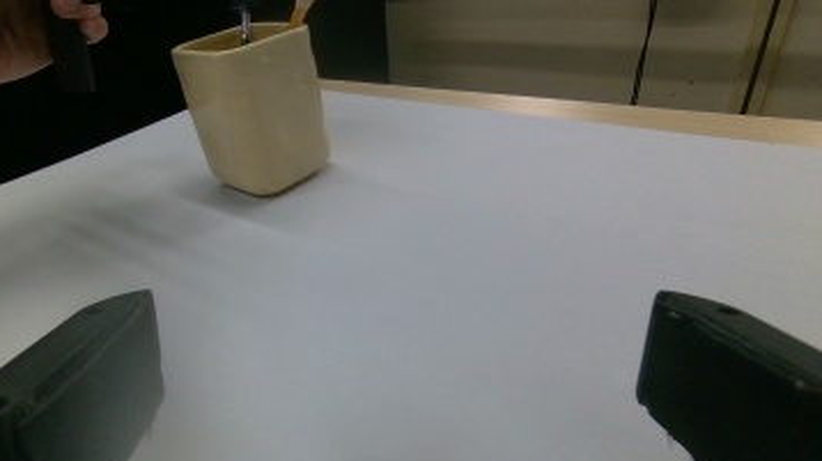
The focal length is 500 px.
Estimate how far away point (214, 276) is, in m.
0.311
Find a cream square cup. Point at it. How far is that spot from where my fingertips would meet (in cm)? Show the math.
Where the fingertips would meet: pixel (392, 303), depth ≈ 11.2 cm
Cream square cup: pixel (251, 86), depth ≈ 33.6 cm
Ahead = object depth − fingertip depth = 33.6 − 11.2 = 22.4 cm
Right of the fingertips ≈ -7.7 cm
Down from the fingertips ≈ -13.3 cm
Distance = √(ahead² + right² + down²) = √(22.4² + (-7.7)² + (-13.3)²) = 27.2 cm
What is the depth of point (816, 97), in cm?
111.5
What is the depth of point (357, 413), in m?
0.208
